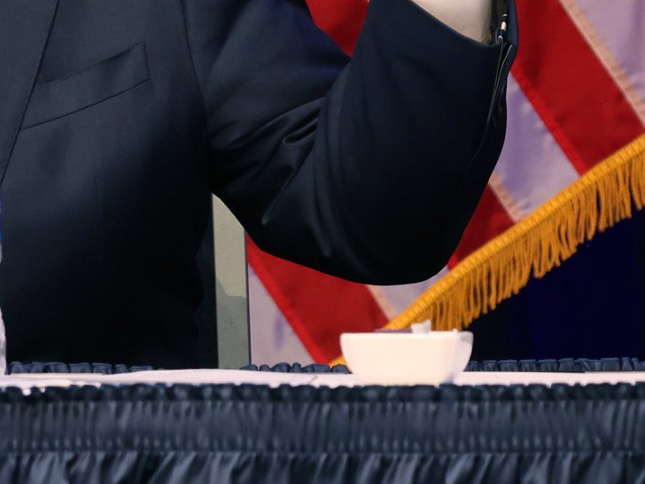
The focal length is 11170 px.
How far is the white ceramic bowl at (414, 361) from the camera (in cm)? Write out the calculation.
Edges: (341, 352), (471, 352)
Physical size ≈ 7.4 cm
Size in pixels = 471 − 341 = 130 px
Distance from the camera = focal length × physical size ÷ size in pixels = 11170 × 7.4 ÷ 130 = 635.8 cm
